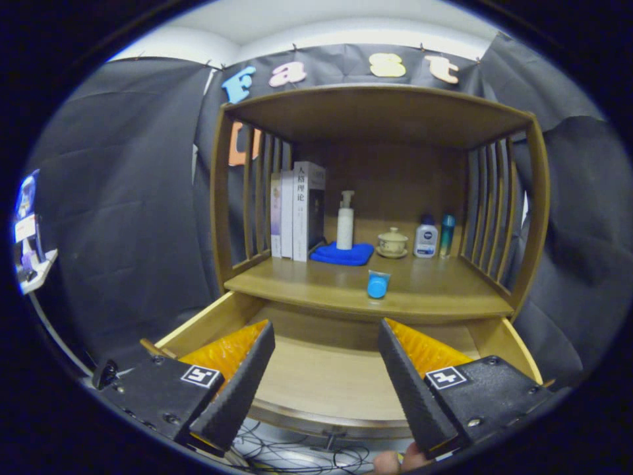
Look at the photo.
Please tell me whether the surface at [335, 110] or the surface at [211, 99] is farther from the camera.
the surface at [211, 99]
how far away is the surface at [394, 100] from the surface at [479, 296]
42.3 cm
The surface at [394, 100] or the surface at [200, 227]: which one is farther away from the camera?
the surface at [200, 227]
